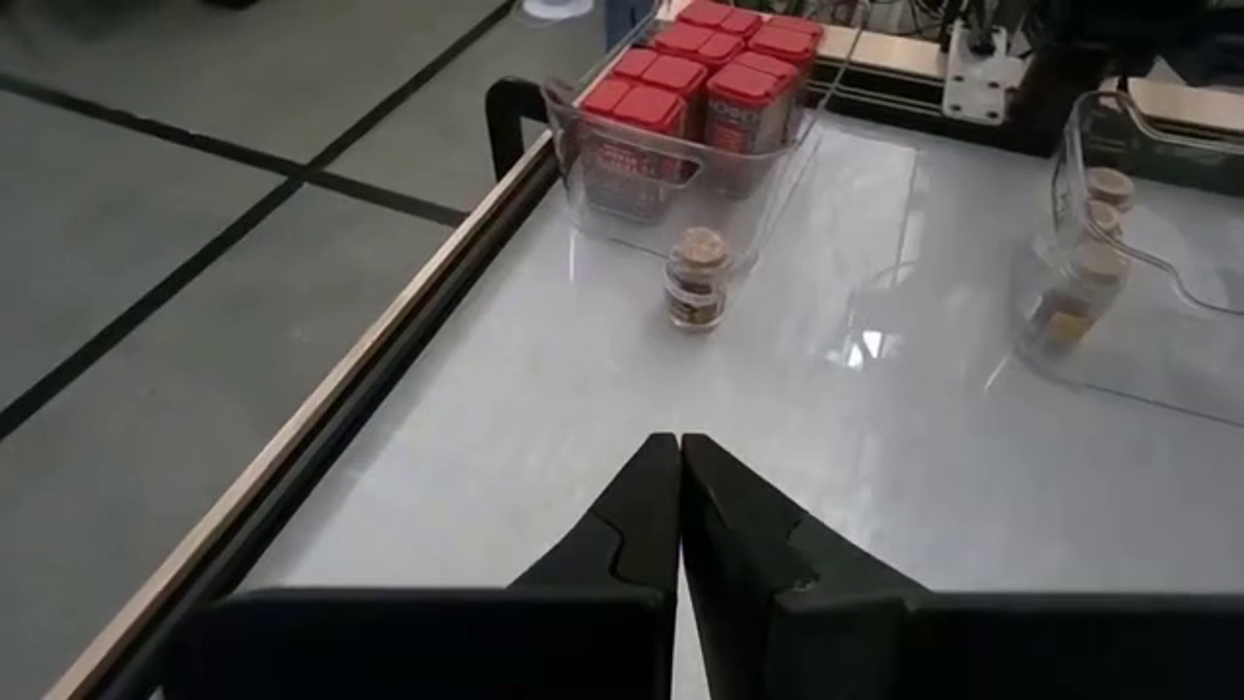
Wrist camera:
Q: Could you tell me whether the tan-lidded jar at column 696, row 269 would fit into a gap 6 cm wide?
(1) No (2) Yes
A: 2
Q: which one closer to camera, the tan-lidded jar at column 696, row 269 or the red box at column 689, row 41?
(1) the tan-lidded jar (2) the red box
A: 1
